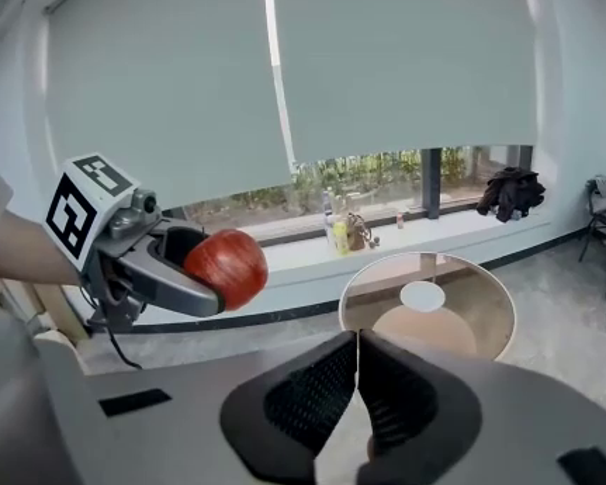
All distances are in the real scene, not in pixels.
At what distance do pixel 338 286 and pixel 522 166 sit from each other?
1.853 metres

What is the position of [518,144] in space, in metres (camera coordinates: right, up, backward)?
(1.540, 0.721, -0.950)

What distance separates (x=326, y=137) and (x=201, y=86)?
0.749 metres

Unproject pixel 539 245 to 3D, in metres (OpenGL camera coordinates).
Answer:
(1.986, -0.071, -1.124)

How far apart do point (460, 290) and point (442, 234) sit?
0.495 m

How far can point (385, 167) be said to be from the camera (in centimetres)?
132.2

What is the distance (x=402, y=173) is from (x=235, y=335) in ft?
5.330

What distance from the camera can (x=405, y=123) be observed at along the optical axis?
3.279 feet

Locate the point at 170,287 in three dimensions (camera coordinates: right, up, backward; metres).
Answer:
(-0.101, -0.034, -0.156)

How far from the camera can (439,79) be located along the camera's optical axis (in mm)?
853

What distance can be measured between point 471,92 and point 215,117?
1536mm

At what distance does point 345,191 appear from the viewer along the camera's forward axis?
56.02 inches

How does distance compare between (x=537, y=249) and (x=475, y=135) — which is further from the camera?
(x=537, y=249)

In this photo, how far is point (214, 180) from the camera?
1.216m

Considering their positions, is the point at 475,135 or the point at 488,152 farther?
the point at 488,152

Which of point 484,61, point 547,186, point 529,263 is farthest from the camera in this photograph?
point 529,263

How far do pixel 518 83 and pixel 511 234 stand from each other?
1129 mm

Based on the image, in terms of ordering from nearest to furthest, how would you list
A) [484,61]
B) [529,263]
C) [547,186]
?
[484,61] < [547,186] < [529,263]

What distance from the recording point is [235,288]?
0.181m

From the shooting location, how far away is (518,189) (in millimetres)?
1009

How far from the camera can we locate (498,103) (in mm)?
848

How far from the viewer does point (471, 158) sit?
1244 millimetres

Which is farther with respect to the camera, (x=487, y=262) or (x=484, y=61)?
(x=487, y=262)
